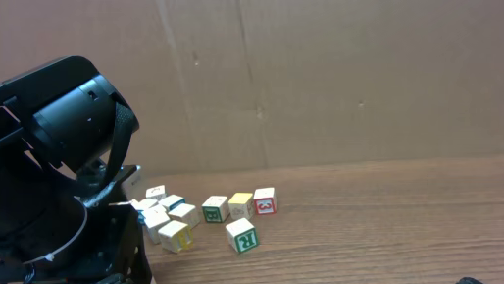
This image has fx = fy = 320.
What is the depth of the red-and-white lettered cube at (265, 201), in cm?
49.9
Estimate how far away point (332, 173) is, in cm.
59.2
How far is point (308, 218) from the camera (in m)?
0.468
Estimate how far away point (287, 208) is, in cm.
49.8
